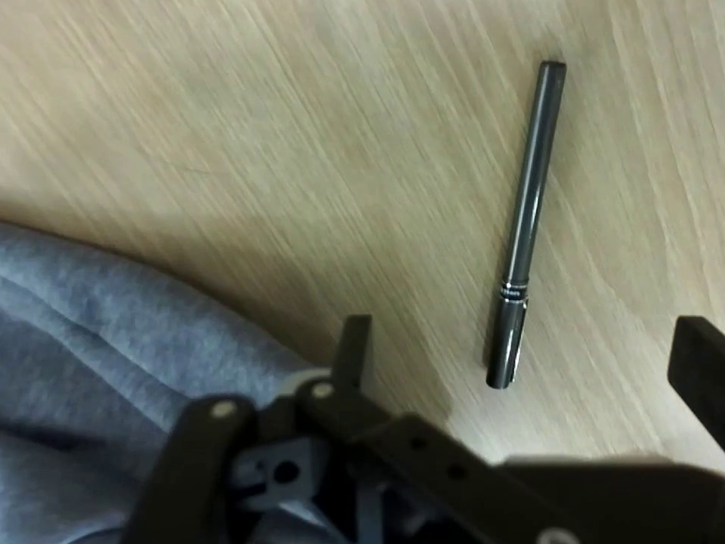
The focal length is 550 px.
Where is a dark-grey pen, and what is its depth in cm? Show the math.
Position in the image: (513, 299)
Edge pixels: (498, 388), (551, 61)
Size in pixels = √((551 - 498)² + (388 - 61)²) = 331 px
Actual size ≈ 13.3 cm
Distance from the camera = focal length · actual size / size in pixels = 550 · 13.3 / 331 = 22.1 cm
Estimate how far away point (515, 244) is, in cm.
21.7
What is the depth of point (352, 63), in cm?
19.7
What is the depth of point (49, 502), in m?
0.196
